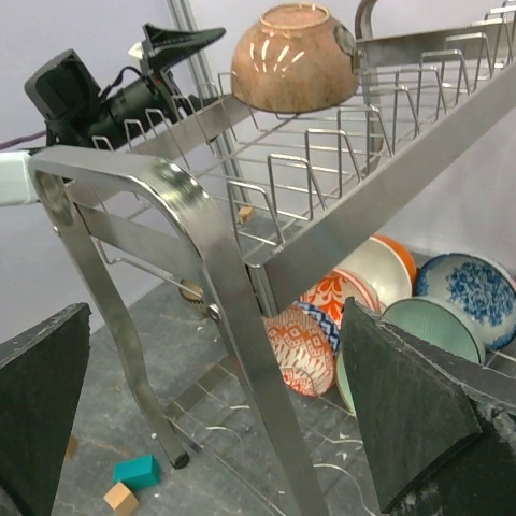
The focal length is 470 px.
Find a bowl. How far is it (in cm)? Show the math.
Location: (296, 61)
Edge pixels: (232, 58), (358, 58)
Size in the image = 358 - 232 = 126 px
Actual size: about 11.6 cm
Depth = focal length * actual size / size in the image = 470 * 11.6 / 126 = 43.3 cm
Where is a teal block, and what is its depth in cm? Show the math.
Location: (137, 472)
Edge pixels: (113, 480), (159, 468)
Size in the image = sqrt((159 - 113)^2 + (480 - 468)^2) = 48 px
Actual size: about 5.6 cm
Depth = focal length * actual size / size in the image = 470 * 5.6 / 48 = 54.8 cm
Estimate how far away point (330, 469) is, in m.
0.500
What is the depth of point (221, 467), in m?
0.546
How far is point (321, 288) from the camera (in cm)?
60.1
